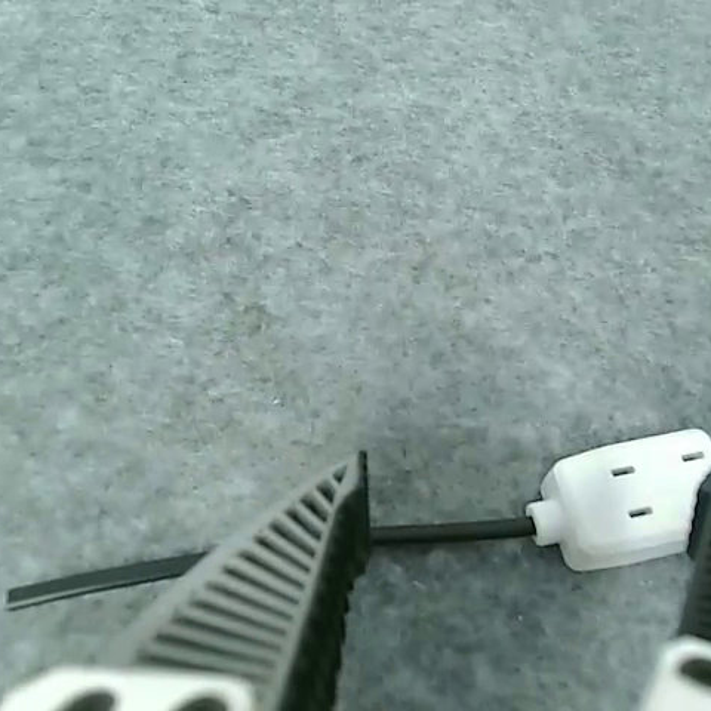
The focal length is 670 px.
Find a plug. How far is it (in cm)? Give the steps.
Position in the image: (616, 507)
Edge pixels: (613, 444), (642, 561)
Size in pixels = sqrt((642 - 613)^2 + (561 - 444)^2) = 121 px
True size: about 2.9 cm
Depth = focal length * true size / size in pixels = 670 * 2.9 / 121 = 16.1 cm
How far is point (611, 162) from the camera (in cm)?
22.5
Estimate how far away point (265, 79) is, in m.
0.221
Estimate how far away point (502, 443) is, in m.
0.176
